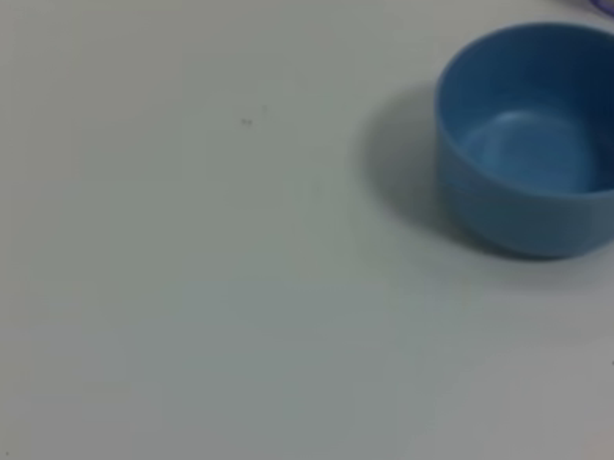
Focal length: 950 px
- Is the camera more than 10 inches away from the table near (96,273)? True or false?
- true
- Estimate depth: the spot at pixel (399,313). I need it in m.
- 0.43 metres
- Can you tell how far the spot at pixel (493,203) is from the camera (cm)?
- 43 centimetres
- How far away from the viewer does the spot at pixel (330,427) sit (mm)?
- 394 millimetres
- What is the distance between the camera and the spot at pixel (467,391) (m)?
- 0.40 metres
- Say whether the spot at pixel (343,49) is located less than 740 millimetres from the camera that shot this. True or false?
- true
